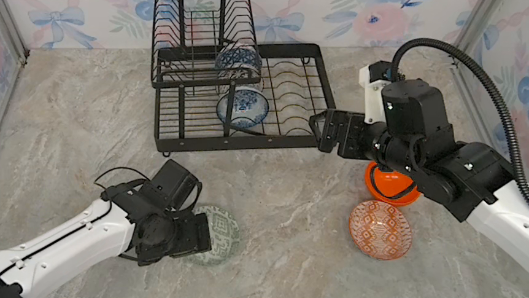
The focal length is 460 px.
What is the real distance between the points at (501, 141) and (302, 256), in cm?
59.0
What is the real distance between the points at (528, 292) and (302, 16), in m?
0.75
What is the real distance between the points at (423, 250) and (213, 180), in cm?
43.8
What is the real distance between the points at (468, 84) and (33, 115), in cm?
111.7
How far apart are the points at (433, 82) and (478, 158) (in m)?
0.70
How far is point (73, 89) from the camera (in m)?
1.15
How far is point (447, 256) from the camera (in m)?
0.88
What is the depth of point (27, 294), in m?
0.45
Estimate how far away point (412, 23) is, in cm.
119.3
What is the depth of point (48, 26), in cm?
120.4
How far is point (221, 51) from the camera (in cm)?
110.4
